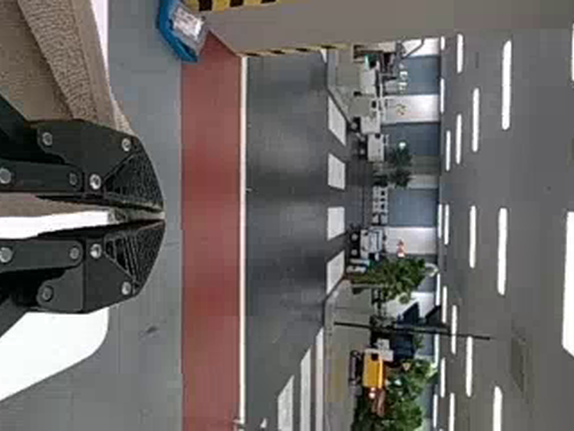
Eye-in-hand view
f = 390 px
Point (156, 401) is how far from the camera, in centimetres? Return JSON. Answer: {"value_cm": 202.5}
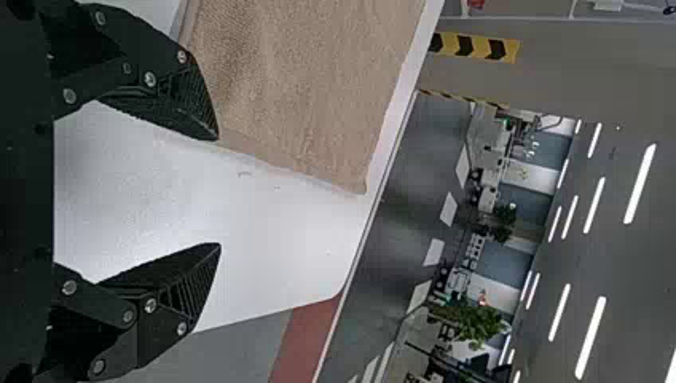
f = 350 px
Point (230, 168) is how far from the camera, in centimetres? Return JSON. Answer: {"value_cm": 27.9}
